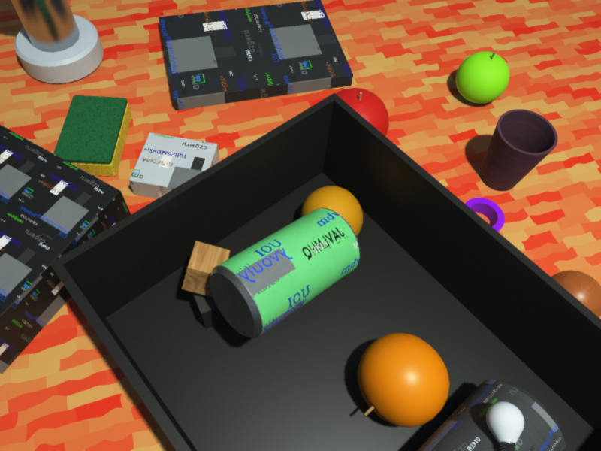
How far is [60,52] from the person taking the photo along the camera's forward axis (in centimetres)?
61.9

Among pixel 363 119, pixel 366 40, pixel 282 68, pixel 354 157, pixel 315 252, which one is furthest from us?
pixel 366 40

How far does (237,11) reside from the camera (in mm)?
704

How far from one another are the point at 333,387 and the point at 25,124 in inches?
18.80

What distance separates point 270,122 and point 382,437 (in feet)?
1.262

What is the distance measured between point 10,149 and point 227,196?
0.228 m

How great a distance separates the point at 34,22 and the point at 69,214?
0.273 meters

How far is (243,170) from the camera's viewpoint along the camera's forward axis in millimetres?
463

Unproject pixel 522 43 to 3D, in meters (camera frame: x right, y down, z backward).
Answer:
(0.331, -0.272, -0.737)

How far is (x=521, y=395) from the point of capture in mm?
392

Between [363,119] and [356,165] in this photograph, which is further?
[356,165]

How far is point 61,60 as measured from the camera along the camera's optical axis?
61.2cm

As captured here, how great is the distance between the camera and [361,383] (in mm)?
419

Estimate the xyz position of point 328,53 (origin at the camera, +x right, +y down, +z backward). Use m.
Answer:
(0.038, -0.233, -0.671)

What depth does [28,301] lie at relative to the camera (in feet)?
1.432

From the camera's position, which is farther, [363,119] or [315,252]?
[363,119]

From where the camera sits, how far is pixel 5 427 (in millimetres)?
428

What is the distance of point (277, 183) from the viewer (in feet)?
1.738

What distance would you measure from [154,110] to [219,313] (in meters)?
0.300

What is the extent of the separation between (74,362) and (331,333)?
0.797 ft

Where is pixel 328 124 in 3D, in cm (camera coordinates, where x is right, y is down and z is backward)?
(2.9, -10.5, -51.5)

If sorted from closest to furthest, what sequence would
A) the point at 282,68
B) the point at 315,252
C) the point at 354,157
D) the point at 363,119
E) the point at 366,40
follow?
1. the point at 315,252
2. the point at 363,119
3. the point at 354,157
4. the point at 282,68
5. the point at 366,40

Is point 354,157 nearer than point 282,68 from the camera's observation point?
Yes
